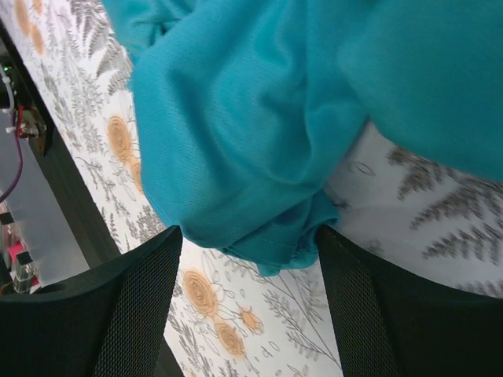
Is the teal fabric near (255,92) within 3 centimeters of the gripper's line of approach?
no
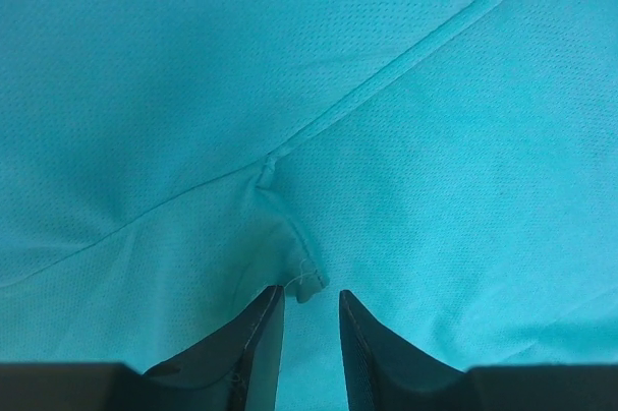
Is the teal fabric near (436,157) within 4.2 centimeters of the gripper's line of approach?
no
